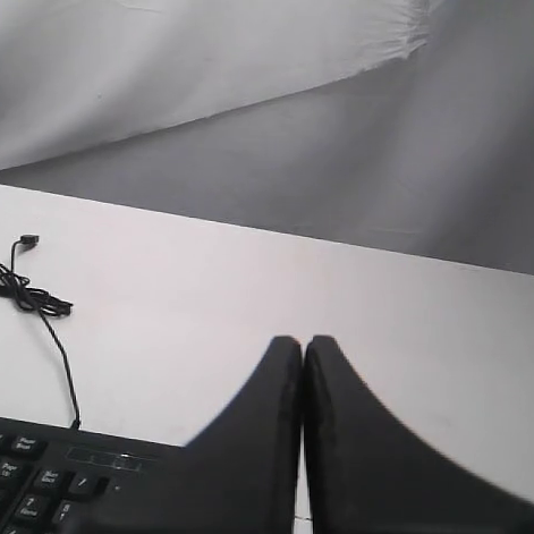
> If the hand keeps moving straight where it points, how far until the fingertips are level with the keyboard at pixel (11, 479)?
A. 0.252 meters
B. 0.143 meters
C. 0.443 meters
B
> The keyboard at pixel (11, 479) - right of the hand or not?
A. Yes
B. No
B
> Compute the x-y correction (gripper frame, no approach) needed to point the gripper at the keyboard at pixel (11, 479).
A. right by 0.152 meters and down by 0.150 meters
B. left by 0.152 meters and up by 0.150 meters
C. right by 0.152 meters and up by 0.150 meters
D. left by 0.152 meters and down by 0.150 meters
D
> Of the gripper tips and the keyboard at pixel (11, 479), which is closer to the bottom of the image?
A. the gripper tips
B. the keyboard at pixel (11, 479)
B
